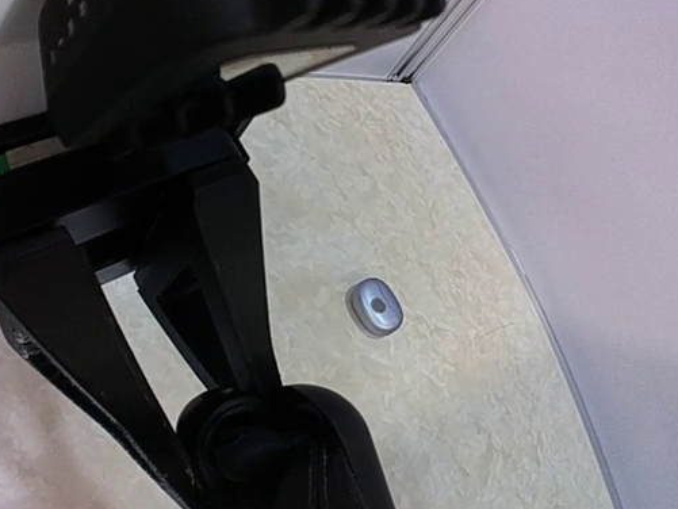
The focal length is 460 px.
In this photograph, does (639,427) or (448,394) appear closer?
(448,394)

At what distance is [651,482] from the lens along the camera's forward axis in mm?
539

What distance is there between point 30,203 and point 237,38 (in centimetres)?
7.0

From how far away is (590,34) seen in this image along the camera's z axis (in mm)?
518

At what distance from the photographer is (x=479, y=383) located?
52.7 centimetres

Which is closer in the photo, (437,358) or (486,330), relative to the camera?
(437,358)

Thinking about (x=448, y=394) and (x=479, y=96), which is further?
(x=479, y=96)

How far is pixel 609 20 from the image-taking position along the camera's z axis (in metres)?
0.491

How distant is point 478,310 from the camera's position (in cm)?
58.0

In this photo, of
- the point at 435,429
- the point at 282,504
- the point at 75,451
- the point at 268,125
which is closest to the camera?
the point at 282,504

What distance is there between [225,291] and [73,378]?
40 millimetres

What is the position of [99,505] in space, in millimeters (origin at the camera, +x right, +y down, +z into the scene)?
(-180, 197, 286)

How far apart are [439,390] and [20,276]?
0.477 m

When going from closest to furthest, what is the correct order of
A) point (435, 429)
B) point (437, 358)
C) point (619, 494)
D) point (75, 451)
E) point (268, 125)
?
point (75, 451)
point (435, 429)
point (437, 358)
point (268, 125)
point (619, 494)

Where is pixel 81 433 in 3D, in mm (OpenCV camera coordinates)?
(-198, 144, 304)

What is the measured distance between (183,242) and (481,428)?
19.06 inches

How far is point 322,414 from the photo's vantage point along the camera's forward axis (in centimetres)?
9.8

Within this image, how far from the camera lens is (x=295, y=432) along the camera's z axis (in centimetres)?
9.8

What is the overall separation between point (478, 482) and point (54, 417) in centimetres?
43.1

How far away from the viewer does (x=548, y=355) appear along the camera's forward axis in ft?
2.016

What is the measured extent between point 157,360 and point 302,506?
0.331m

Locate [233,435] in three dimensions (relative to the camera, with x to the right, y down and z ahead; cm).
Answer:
(-2.3, 4.0, 9.6)

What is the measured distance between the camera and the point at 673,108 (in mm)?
456
